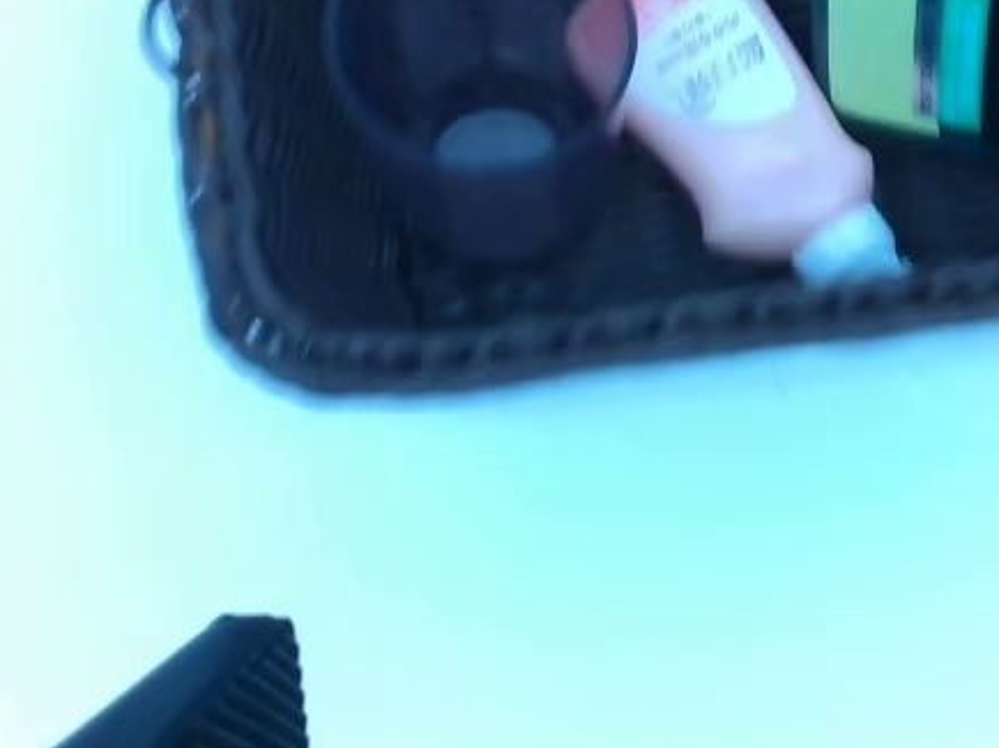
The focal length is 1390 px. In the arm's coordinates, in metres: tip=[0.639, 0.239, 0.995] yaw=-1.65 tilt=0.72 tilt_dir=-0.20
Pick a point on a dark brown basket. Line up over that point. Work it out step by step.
Dark brown basket: at (703, 316)
Spot straight below the gripper: (597, 726)
Offset right in the picture: about 0.017 m
Offset up in the picture: about 0.085 m
Picture right, in the arm's axes = (cos(yaw), sin(yaw)) = (cos(-1.65), sin(-1.65)) = (-0.079, -0.997)
Picture up, in the arm's axes = (-sin(yaw), cos(yaw)) = (0.997, -0.079)
Move = offset right * picture right + offset up * picture up = 0.017 * (-0.079, -0.997) + 0.085 * (0.997, -0.079) = (0.083, -0.024) m
New position = tip + move = (0.639, 0.239) + (0.083, -0.024) = (0.722, 0.215) m
Distance to move = sqrt(0.083^2 + (-0.024)^2) = 0.086 m
Lined up before moving (within 0.02 m)? 0.086 >= 0.02, so no
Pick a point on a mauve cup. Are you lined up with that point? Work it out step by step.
Mauve cup: at (468, 97)
Spot straight below the gripper: (597, 726)
Offset right in the picture: about -0.040 m
Offset up in the picture: about 0.174 m
Picture right, in the arm's axes = (cos(yaw), sin(yaw)) = (cos(-1.65), sin(-1.65)) = (-0.079, -0.997)
Picture up, in the arm's axes = (-sin(yaw), cos(yaw)) = (0.997, -0.079)
Move = offset right * picture right + offset up * picture up = -0.040 * (-0.079, -0.997) + 0.174 * (0.997, -0.079) = (0.177, 0.026) m
New position = tip + move = (0.639, 0.239) + (0.177, 0.026) = (0.816, 0.265) m
Distance to move = sqrt(0.177^2 + 0.026^2) = 0.179 m
Lined up (within 0.02 m)? 0.179 >= 0.02, so no
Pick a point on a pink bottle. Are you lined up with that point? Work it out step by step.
Pink bottle: at (737, 123)
Spot straight below the gripper: (597, 726)
Offset right in the picture: about 0.033 m
Offset up in the picture: about 0.152 m
Picture right, in the arm's axes = (cos(yaw), sin(yaw)) = (cos(-1.65), sin(-1.65)) = (-0.079, -0.997)
Picture up, in the arm's axes = (-sin(yaw), cos(yaw)) = (0.997, -0.079)
Move = offset right * picture right + offset up * picture up = 0.033 * (-0.079, -0.997) + 0.152 * (0.997, -0.079) = (0.149, -0.045) m
New position = tip + move = (0.639, 0.239) + (0.149, -0.045) = (0.788, 0.194) m
Distance to move = sqrt(0.149^2 + (-0.045)^2) = 0.156 m
Lined up (within 0.02 m)? 0.156 >= 0.02, so no
